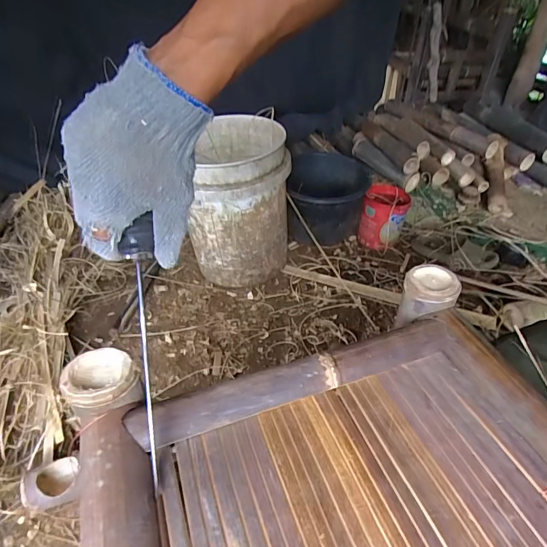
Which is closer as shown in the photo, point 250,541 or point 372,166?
point 250,541

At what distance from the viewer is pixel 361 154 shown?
4.984ft

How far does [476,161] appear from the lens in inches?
59.89

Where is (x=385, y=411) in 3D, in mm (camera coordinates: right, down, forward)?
(115, 141, 408)

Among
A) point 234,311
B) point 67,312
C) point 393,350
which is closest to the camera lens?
point 393,350

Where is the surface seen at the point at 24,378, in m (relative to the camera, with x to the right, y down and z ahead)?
(-0.477, 0.202, 0.794)

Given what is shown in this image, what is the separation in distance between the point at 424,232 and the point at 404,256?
16.1cm

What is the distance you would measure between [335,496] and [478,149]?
1551 mm

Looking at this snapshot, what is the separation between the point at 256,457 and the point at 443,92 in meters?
2.403

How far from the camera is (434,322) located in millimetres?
489

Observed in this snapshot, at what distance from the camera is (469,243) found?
1.193 m

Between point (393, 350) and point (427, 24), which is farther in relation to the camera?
point (427, 24)

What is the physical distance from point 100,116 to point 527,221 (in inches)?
60.12

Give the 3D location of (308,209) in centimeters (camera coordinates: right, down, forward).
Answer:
(9.9, -18.0, 113.2)

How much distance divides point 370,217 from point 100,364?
932 mm

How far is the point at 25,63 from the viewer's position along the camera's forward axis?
1.213m

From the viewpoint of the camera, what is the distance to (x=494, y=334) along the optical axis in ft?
3.168

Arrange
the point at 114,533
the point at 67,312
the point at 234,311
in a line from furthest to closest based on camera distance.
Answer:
the point at 234,311
the point at 67,312
the point at 114,533

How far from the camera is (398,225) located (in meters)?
1.178

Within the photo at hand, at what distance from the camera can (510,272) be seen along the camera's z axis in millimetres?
1149

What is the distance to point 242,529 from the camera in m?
0.327

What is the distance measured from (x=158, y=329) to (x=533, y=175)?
158.2 centimetres

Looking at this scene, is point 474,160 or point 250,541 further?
point 474,160
